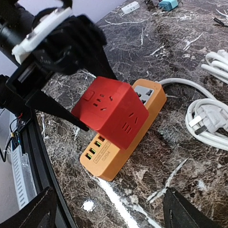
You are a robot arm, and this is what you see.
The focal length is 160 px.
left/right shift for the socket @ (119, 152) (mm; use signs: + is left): -11
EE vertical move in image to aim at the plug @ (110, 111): up
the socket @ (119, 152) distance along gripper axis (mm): 101
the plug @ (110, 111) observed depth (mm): 159
